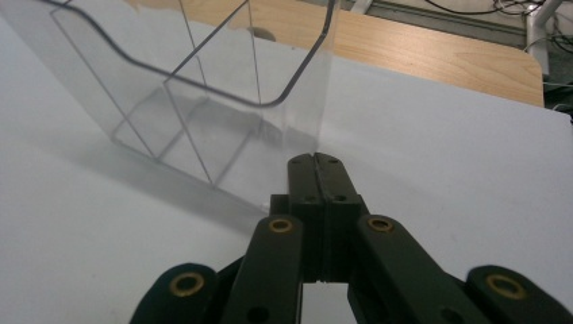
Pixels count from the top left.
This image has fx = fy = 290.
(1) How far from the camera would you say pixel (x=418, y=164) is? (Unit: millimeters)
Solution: 177 mm
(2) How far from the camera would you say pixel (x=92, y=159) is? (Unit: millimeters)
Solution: 182 mm
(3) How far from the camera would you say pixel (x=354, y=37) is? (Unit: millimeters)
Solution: 278 mm
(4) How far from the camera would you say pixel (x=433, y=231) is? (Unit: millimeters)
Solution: 155 mm
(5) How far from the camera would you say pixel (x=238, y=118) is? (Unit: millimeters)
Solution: 98 mm
